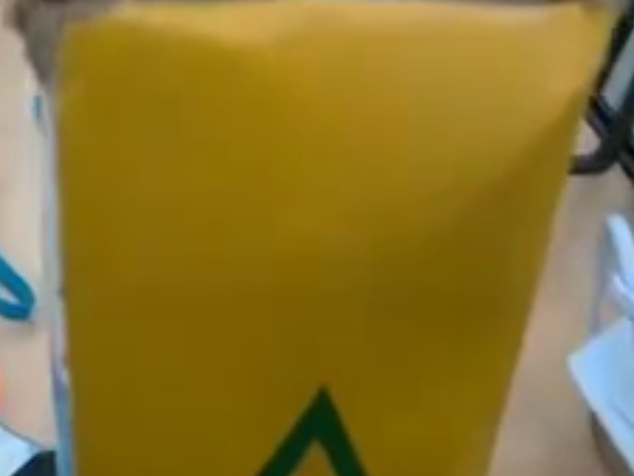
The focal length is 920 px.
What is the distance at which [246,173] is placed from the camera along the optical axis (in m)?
0.052

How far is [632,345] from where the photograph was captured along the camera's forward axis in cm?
28.7

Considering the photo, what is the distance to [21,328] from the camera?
308mm

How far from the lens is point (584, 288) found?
39.9 cm

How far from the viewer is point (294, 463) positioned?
5.8cm

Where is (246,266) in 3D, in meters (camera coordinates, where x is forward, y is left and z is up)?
(0.054, 0.004, -0.002)

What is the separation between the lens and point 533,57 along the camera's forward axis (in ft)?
0.169

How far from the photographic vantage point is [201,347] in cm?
5.5

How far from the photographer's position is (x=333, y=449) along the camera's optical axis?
5.8cm

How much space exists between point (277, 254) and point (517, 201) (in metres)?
0.013

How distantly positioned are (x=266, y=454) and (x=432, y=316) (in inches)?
0.52

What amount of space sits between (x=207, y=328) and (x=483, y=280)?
0.053 feet

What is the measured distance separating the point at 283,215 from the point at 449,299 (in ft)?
0.037

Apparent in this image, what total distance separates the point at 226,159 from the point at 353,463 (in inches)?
0.84

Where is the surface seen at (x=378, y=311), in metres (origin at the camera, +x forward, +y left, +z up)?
(0.056, -0.003, -0.004)

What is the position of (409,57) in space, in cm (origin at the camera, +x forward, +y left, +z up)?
(5.1, -0.4, 0.9)

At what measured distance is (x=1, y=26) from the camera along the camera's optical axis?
0.493 metres

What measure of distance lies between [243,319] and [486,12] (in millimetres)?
21
